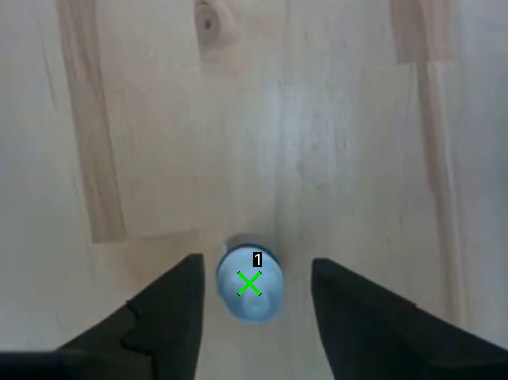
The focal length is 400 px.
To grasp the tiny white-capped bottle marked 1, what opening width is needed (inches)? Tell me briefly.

Measured across, the tiny white-capped bottle marked 1 comes to 0.7 inches.

